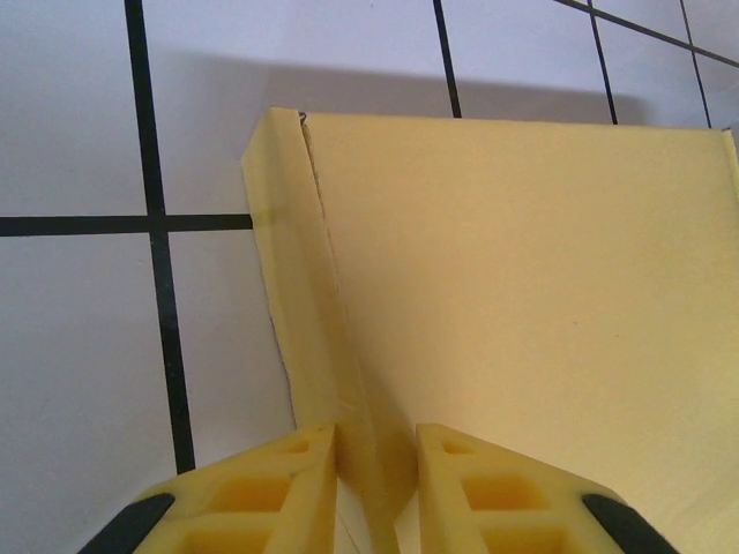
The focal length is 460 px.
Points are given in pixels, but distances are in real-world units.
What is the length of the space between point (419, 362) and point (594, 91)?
6.87 inches

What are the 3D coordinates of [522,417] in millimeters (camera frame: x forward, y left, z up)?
(114, -39, -34)

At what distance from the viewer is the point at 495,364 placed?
0.112 metres

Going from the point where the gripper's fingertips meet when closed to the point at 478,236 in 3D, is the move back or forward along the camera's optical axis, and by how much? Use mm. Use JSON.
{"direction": "forward", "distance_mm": 21}

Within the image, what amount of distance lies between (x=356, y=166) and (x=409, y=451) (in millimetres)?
62

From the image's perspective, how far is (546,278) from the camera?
0.409 feet

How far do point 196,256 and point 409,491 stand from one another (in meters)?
0.071

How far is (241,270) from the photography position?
11.3cm

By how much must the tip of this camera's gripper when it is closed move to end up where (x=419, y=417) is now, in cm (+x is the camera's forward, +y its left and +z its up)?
(0.4, -1.0, 0.5)

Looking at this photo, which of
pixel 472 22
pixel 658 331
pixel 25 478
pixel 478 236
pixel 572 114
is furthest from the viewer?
pixel 572 114

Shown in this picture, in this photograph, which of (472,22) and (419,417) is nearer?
(419,417)

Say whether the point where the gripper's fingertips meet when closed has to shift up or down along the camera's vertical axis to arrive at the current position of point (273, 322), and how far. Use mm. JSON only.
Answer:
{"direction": "up", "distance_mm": 23}

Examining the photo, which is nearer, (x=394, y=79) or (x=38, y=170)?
(x=38, y=170)

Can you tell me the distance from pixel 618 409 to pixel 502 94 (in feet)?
0.388

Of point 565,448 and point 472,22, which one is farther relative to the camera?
point 472,22

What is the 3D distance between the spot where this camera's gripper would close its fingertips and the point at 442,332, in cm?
2.9

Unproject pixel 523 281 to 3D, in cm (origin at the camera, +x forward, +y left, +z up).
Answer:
(12.0, -4.1, 0.0)

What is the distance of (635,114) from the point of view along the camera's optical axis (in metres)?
0.223

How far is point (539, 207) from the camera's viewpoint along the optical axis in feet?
0.417

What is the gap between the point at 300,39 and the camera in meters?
0.132

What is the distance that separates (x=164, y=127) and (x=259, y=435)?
0.077 meters

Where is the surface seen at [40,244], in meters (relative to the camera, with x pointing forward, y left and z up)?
(0.093, 0.067, 0.007)

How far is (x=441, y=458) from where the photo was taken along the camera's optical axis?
0.075 metres

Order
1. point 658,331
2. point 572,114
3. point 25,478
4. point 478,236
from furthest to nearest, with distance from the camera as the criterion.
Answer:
1. point 572,114
2. point 658,331
3. point 478,236
4. point 25,478

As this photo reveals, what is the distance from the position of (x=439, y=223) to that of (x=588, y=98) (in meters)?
0.142

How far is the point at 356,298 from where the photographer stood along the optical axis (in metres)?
0.095

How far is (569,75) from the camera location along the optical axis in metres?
0.199
